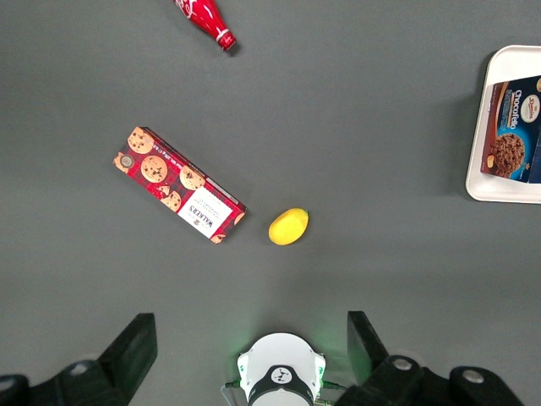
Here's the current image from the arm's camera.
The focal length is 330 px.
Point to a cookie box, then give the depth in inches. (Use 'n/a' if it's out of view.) x=515, y=127, 19 inches
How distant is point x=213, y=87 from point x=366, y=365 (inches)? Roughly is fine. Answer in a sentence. That's roughly 21 inches.
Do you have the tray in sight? yes
